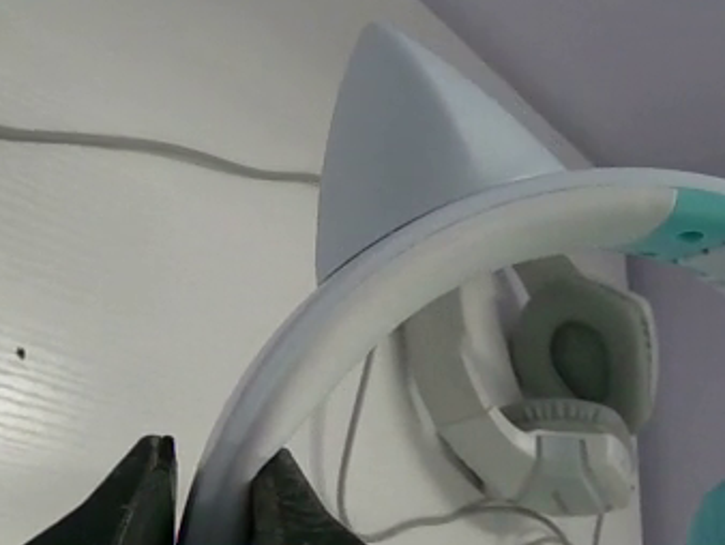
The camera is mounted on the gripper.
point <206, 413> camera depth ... 37.2 centimeters
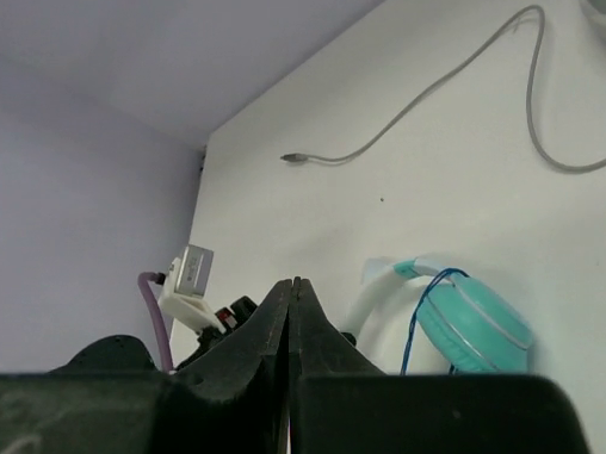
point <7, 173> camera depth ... 78.7 centimeters
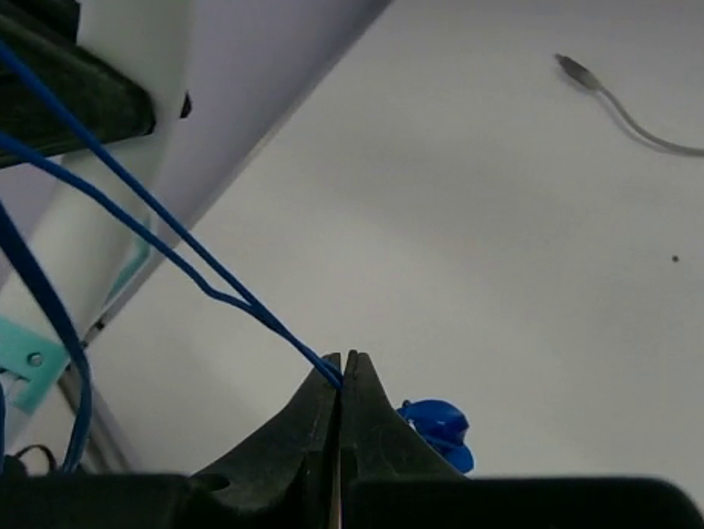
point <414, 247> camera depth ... 50.5 centimeters
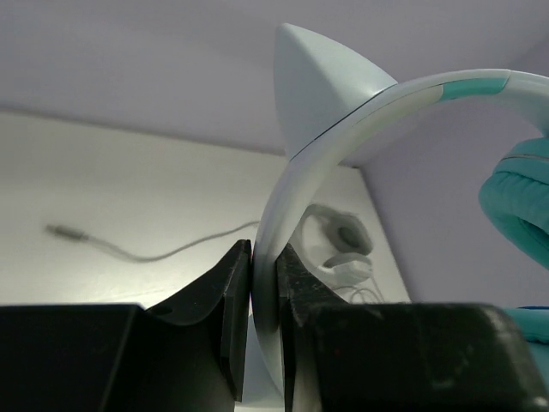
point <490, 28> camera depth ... 62.2 centimeters
